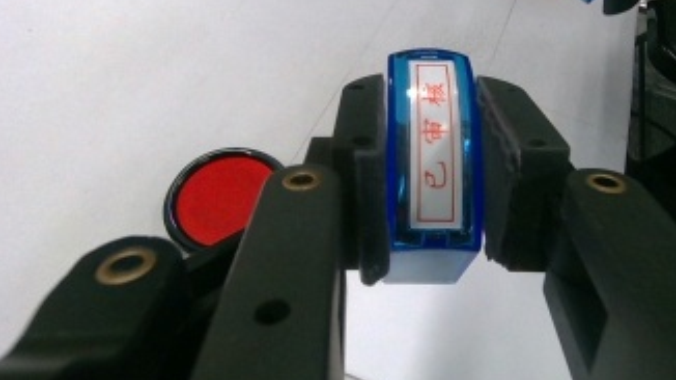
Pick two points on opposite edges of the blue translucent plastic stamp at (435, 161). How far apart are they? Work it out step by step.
Actual size: about 6.1 cm
Edges: (434, 281), (436, 51)
Apparent size = sqrt((436 - 434)^2 + (281 - 51)^2) = 230 px
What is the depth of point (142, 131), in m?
0.278
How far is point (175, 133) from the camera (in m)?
0.280
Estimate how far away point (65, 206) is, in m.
0.246
